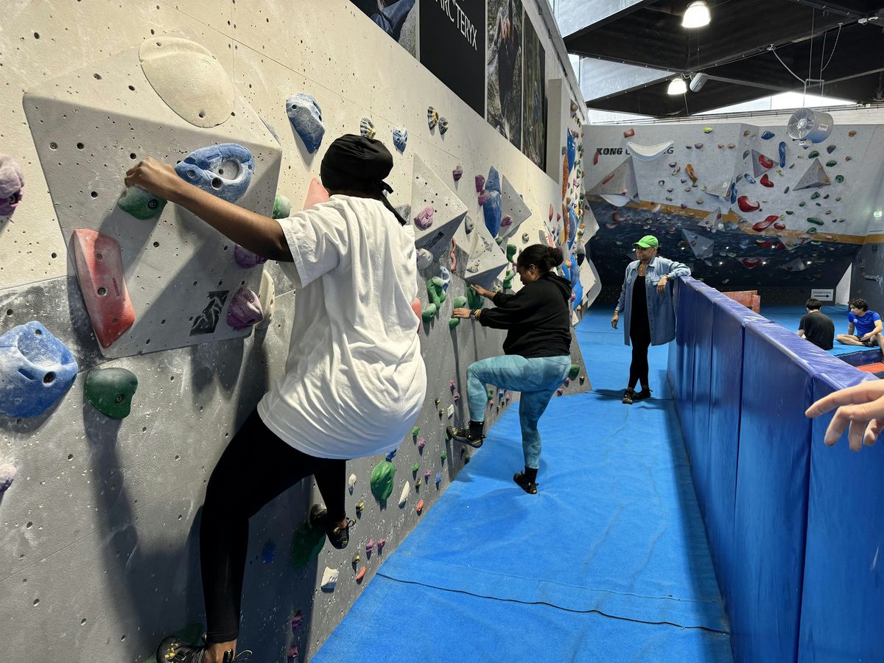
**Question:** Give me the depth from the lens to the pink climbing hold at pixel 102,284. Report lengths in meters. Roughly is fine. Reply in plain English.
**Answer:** The distance from the camera to the pink climbing hold at pixel 102,284 is 1.9 metres.

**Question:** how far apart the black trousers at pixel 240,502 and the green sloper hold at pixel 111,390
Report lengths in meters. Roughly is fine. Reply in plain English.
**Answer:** Straight-line distance, the black trousers at pixel 240,502 to the green sloper hold at pixel 111,390: 0.5 metres.

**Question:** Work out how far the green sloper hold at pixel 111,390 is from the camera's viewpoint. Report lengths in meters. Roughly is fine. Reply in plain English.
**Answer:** The distance from the camera to the green sloper hold at pixel 111,390 is 2.0 metres.

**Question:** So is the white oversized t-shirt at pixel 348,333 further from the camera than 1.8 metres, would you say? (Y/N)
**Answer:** Y

